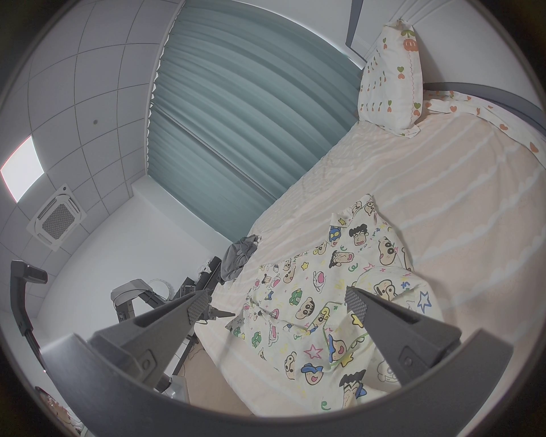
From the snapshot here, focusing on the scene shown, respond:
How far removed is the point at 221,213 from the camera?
8.272ft

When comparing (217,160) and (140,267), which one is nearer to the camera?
(217,160)

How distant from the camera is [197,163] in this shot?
196.1cm

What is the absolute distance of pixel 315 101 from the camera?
110.7cm

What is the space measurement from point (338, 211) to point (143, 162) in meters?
3.575

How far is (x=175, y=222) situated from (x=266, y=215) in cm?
212.7

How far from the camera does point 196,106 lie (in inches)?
55.63

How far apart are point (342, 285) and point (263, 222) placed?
3.975ft

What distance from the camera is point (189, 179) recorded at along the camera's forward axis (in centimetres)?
224.3

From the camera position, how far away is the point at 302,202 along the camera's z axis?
81.9 cm

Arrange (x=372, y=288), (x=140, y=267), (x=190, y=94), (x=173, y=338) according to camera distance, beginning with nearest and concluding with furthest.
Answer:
(x=173, y=338), (x=372, y=288), (x=190, y=94), (x=140, y=267)

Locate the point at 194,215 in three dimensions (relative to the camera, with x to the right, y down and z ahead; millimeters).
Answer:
(-1639, -71, 2868)

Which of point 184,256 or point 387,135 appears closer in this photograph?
point 387,135

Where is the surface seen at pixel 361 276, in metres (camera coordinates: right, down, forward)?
(0.153, 0.100, 0.220)

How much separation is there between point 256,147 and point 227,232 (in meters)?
1.815

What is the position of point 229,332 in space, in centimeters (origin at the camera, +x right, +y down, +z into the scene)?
(-17.4, 45.8, 48.8)

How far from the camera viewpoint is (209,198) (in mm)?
2367

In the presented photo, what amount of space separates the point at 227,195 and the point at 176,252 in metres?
1.560

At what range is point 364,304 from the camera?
6.8cm

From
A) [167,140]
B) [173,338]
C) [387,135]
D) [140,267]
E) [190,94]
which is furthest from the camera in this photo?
[140,267]

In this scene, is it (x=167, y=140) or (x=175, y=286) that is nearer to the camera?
(x=167, y=140)

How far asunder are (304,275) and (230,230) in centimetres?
256.8

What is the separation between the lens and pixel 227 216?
8.290 ft
